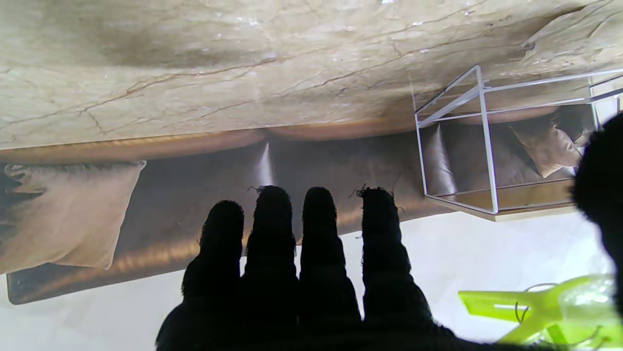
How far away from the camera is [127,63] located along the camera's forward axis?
20.3cm

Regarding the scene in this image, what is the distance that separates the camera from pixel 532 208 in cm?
33.3

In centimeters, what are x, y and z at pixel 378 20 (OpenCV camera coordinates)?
(4.8, -11.0, 18.9)

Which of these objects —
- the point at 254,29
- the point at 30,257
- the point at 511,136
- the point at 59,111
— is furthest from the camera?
the point at 511,136

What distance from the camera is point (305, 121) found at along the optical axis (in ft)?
1.630

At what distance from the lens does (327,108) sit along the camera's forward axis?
0.427m

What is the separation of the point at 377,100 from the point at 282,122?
0.564 feet

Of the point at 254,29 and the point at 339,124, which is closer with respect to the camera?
the point at 254,29

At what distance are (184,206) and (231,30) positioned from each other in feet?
1.174

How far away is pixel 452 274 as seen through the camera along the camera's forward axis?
1.955 feet

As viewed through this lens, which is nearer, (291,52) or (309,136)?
(291,52)

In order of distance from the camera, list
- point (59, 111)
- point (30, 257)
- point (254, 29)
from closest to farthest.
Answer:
point (254, 29) < point (59, 111) < point (30, 257)

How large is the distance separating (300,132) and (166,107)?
0.262 metres

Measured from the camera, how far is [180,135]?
45.9 cm

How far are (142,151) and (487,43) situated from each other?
0.504 m

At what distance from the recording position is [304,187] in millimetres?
511

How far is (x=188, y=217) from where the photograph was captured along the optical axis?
1.495ft

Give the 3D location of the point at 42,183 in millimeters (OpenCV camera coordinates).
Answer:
(-406, 13, 395)

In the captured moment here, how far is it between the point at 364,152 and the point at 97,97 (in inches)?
17.54

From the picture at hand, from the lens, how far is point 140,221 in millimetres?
435

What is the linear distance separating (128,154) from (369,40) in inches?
16.68

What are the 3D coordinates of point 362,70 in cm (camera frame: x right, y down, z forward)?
(5.5, -11.1, 28.1)

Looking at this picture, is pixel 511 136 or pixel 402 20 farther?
pixel 511 136
